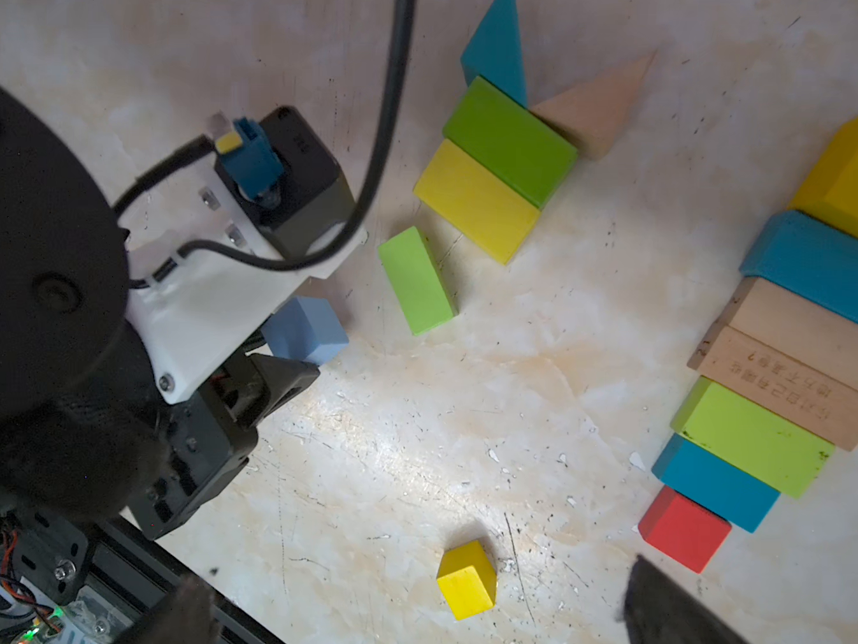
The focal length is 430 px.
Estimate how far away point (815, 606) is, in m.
0.224
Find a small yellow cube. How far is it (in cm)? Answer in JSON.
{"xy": [465, 572], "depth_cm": 24.0}
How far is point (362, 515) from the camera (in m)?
0.279
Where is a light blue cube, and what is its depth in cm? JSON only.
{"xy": [304, 333], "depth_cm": 23.5}
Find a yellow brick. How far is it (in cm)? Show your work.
Location: (457, 187)
Edge pixels: (428, 165), (523, 239)
Size in the image = sqrt((523 - 428)**2 + (239 - 165)**2) = 120 px
Physical size ~ 5.9 cm
Depth = focal length * physical size / size in the image = 430 * 5.9 / 120 = 21.1 cm
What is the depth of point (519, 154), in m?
0.206
